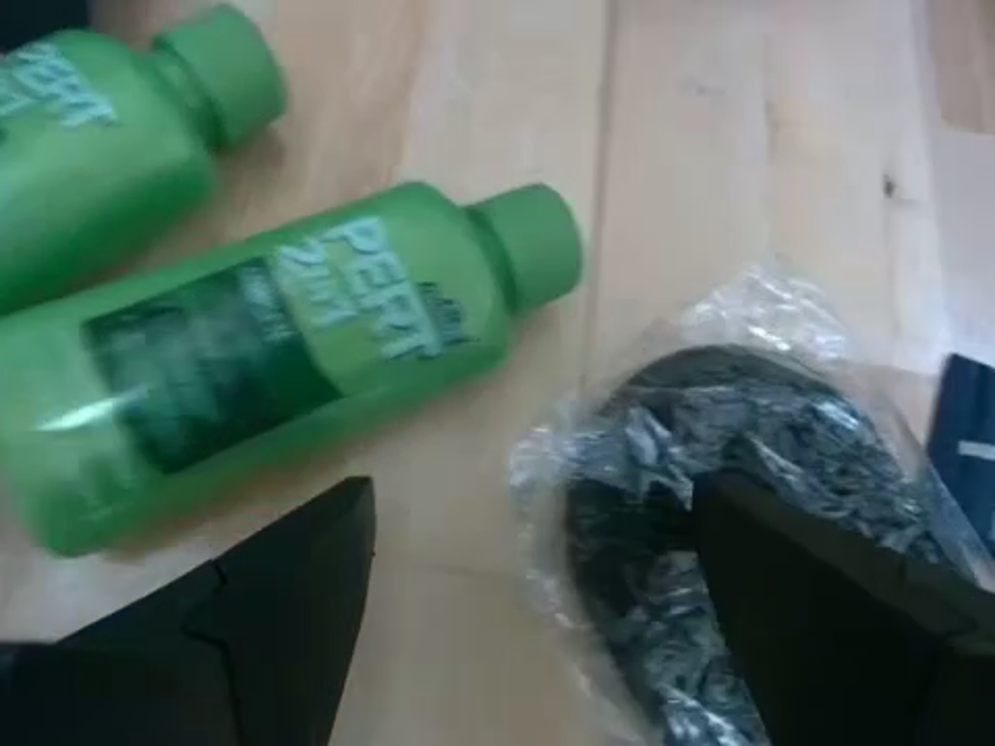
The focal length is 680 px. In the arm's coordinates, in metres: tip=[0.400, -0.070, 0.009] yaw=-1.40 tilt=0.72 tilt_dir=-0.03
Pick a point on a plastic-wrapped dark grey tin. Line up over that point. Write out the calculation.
Plastic-wrapped dark grey tin: pixel (639, 533)
Where the gripper would land: (519, 514)
Error right in the image ≈ 0.022 m
Error up in the image ≈ -0.004 m
Image right, in the arm's axes = (cos(yaw), sin(yaw)) = (cos(-1.40), sin(-1.40)) = (0.170, -0.985)
Image up, in the arm's axes = (-sin(yaw), cos(yaw)) = (0.985, 0.170)
Move = error right × image right + error up × image up = 0.022 × (0.170, -0.985) + (-0.004) × (0.985, 0.170) = (0.000, -0.022) m
Goal = tip + move = (0.400, -0.070) + (0.000, -0.022) = (0.400, -0.092) m
Distance to move = √(0.000² + (-0.022)²) = 0.022 m
Lined up before moving (within 0.02 m)? 0.022 ≥ 0.02, so no
